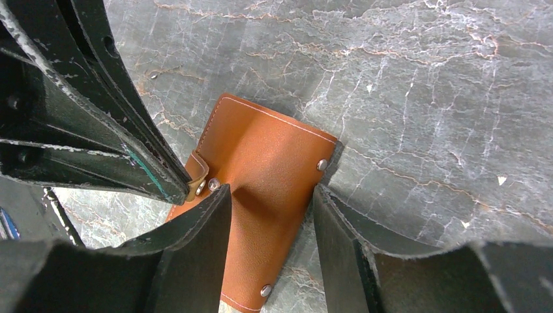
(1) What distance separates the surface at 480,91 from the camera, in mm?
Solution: ~127 millimeters
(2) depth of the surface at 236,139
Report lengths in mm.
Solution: ~162 millimeters
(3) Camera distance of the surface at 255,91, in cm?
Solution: ~18.0 centimeters
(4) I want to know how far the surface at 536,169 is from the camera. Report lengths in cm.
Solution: ~11.5 centimeters
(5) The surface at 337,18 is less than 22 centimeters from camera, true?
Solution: yes
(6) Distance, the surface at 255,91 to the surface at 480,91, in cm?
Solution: ~11.9 centimeters
